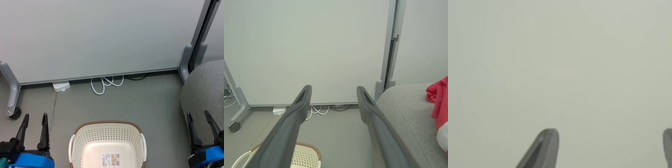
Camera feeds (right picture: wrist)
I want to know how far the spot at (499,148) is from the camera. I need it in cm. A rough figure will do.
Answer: 71
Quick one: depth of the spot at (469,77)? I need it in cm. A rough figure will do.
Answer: 66
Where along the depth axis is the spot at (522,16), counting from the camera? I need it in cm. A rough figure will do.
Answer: 61
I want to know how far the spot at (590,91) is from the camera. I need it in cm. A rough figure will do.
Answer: 65
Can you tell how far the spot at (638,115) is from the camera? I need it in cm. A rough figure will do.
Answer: 66
